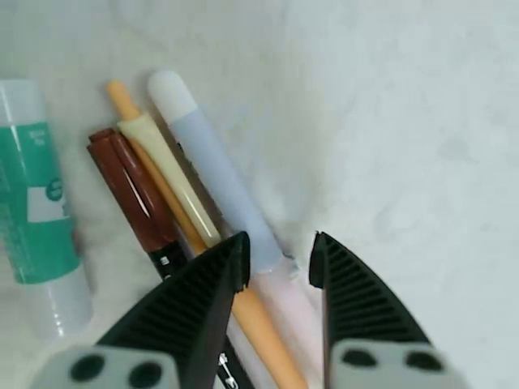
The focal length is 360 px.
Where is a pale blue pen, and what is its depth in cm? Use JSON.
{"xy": [207, 166], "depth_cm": 12.3}
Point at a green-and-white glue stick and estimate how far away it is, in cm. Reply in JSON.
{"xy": [36, 220], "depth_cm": 11.3}
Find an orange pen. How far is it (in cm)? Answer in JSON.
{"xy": [166, 190], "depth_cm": 12.2}
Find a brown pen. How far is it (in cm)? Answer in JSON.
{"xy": [134, 195], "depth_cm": 12.0}
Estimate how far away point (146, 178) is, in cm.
11.9
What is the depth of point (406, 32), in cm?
11.6
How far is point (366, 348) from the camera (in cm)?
8.5
